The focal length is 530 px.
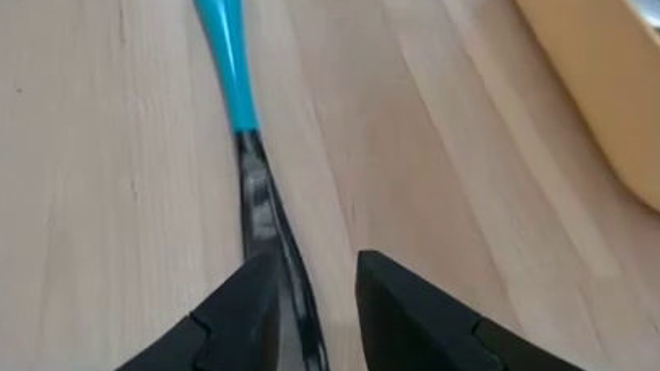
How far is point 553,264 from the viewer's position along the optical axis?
188 mm

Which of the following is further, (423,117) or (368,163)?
(423,117)

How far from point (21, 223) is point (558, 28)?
0.751 ft

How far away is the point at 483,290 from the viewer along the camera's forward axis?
175mm

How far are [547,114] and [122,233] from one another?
180 mm

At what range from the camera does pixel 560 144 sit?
0.23 m

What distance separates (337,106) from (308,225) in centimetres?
5.8

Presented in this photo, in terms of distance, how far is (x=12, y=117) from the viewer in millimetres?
175

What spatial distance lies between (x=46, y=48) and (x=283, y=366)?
0.16 metres

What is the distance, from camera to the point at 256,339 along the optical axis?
0.225 ft

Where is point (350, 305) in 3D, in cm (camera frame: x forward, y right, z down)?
(16.2, 0.6, 3.6)

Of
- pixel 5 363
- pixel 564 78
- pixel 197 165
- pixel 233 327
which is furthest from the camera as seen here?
pixel 564 78

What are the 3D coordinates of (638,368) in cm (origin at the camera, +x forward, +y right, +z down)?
(17.1, 9.3, 5.6)

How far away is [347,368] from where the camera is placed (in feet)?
0.49

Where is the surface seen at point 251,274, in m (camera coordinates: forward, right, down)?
(0.090, -0.014, 0.015)

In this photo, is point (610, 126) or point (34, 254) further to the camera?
point (610, 126)

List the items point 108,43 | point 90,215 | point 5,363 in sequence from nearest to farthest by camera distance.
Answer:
point 5,363, point 90,215, point 108,43

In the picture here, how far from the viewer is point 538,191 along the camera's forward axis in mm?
207

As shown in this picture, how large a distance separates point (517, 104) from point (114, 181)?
0.552ft

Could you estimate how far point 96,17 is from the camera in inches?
8.45

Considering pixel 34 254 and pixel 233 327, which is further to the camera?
pixel 34 254

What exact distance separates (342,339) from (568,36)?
0.17 meters

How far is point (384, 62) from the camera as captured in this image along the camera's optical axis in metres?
0.23
